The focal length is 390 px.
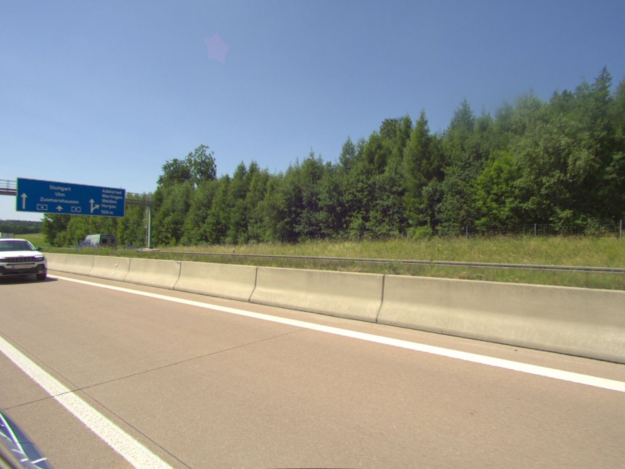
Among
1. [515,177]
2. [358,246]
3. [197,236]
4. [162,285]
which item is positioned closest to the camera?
[162,285]

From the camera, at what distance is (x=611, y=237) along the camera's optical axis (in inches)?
1028

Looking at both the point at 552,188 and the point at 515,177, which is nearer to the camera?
the point at 552,188

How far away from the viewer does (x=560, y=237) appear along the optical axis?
29.6 metres

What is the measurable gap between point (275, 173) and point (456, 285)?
173 feet

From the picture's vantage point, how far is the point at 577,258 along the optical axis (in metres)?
23.8

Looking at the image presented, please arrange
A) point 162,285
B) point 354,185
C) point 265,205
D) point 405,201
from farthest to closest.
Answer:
point 265,205
point 354,185
point 405,201
point 162,285

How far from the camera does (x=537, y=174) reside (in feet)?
99.4

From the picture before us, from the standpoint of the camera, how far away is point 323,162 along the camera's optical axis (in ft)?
206

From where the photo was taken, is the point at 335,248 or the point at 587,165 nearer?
the point at 587,165

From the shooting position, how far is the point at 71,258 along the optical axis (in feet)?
59.3

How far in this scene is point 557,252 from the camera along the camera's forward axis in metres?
24.7

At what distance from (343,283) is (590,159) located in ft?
94.7

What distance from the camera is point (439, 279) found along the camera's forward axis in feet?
20.4

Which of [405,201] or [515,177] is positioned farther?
[405,201]

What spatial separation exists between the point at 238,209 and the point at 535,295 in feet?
180

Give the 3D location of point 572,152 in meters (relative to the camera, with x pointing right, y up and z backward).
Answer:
(20.37, 6.22, -30.26)

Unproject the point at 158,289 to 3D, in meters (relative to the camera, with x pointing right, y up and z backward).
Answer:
(-4.66, -1.61, -11.87)

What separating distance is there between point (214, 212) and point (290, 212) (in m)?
20.3

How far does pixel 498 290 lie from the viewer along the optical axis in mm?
5618

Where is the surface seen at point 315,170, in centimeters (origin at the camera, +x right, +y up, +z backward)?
(38, 834, -5211)

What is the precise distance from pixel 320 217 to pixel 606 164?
86.4 ft

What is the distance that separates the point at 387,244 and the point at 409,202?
7.12 metres
